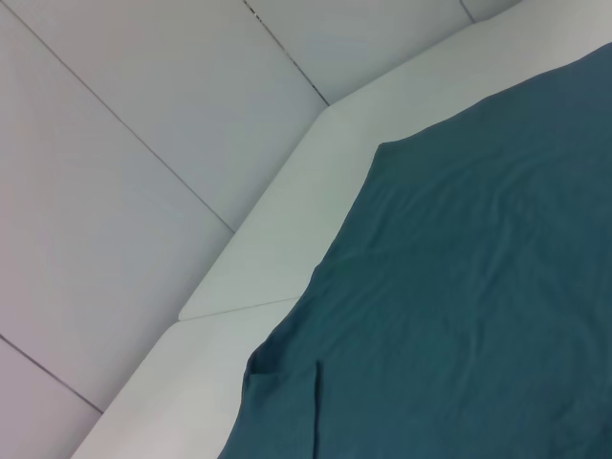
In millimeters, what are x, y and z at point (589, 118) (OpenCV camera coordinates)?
(260, -106, 547)

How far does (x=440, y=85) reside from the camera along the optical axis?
88.9 cm

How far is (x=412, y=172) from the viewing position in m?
0.73

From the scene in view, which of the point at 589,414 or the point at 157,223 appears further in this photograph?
the point at 157,223

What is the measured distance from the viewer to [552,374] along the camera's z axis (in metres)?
0.37

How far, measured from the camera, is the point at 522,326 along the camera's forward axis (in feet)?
1.36

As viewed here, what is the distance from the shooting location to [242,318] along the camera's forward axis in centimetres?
77.1

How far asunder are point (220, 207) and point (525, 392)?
0.80 m

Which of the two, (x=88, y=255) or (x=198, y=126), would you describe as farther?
(x=198, y=126)

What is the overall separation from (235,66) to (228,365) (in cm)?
67.2

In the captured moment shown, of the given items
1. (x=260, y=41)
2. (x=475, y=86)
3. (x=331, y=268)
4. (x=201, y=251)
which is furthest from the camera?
(x=260, y=41)

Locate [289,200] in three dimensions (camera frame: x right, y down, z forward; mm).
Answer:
(-38, -54, 995)

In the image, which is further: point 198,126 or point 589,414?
point 198,126

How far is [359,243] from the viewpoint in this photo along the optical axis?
27.07 inches

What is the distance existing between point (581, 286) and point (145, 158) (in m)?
0.79

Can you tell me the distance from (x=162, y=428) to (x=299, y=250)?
0.938 ft

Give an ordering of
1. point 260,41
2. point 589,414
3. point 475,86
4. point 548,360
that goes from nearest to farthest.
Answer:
point 589,414, point 548,360, point 475,86, point 260,41

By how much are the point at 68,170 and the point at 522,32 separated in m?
0.71

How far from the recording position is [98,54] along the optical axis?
98.8cm

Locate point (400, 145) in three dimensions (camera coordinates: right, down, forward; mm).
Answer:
(125, -122, 819)

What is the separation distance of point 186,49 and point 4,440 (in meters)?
0.72

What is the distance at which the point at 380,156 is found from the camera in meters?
0.84

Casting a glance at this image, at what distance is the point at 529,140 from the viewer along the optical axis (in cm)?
59.2
